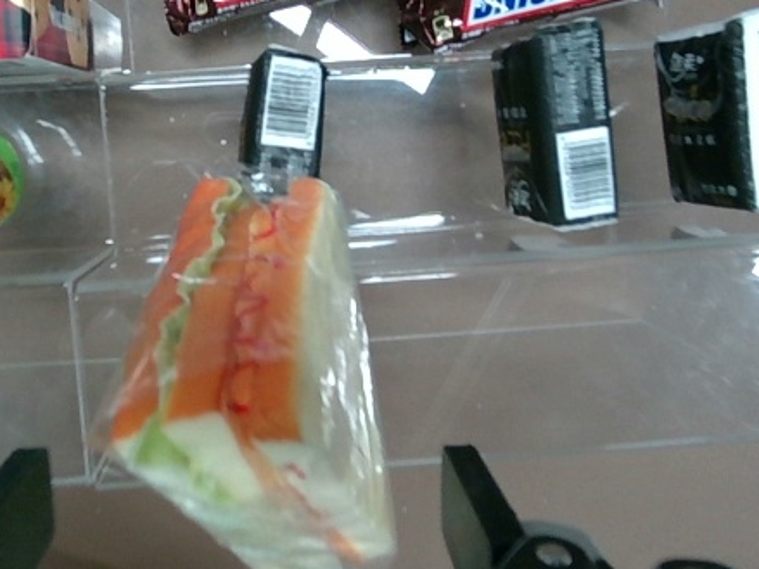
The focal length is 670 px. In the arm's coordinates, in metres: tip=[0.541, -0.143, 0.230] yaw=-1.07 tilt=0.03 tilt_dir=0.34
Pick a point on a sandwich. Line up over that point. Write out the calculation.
Sandwich: at (248, 379)
Where the gripper would land: (252, 453)
Gap right in the image: about 0.000 m
Gap up in the image: about 0.021 m
Image right, in the arm's axes = (cos(yaw), sin(yaw)) = (cos(-1.07), sin(-1.07)) = (0.480, -0.877)
Image up, in the arm's axes = (-sin(yaw), cos(yaw)) = (0.877, 0.480)
Move = gap right * image right + gap up * image up = 0.000 * (0.480, -0.877) + 0.021 * (0.877, 0.480) = (0.018, 0.010) m
Target = tip + move = (0.541, -0.143) + (0.018, 0.010) = (0.559, -0.133) m
Length of the move = sqrt(0.018^2 + 0.010^2) = 0.021 m
Already lined up (within 0.02 m)? 0.021 >= 0.02, so no
